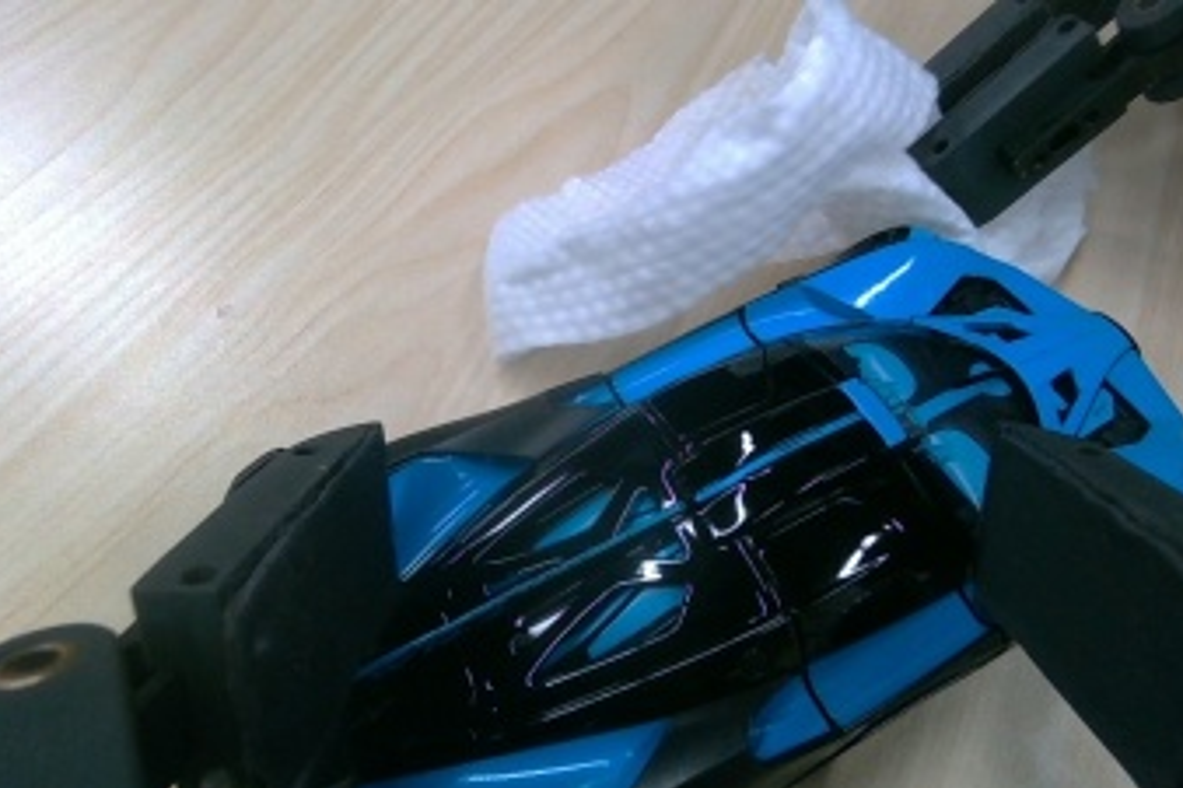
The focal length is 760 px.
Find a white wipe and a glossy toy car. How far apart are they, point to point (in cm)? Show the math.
White wipe: pixel (775, 173), depth ≈ 13.2 cm
Glossy toy car: pixel (680, 534), depth ≈ 9.5 cm
Offset in the image plane ≈ 6.0 cm
Depth offset = 13.2 - 9.5 = 3.7 cm
Distance = √(offset in the image plane² + depth offset²) = √(6.0² + 3.7²) = 7.0 cm
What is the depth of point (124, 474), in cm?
13.9
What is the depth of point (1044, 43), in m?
0.132
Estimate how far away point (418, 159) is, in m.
0.185
